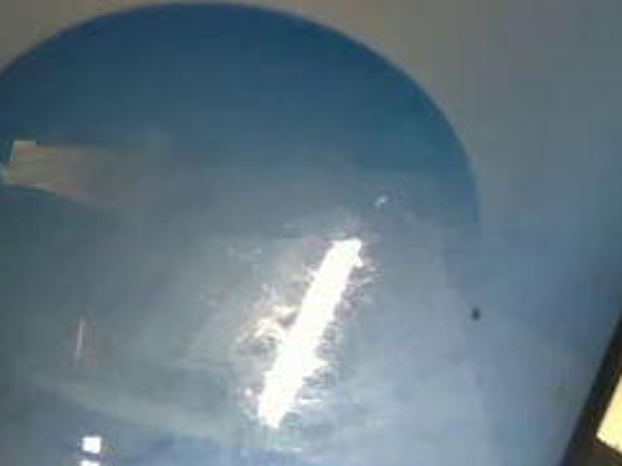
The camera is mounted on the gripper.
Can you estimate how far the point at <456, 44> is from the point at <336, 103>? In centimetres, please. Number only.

1.0

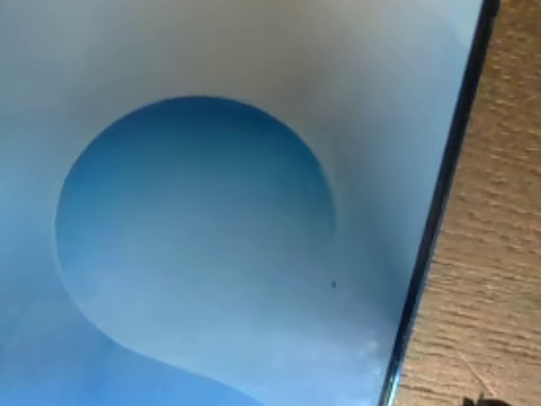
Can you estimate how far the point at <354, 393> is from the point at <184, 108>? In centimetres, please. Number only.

5.9

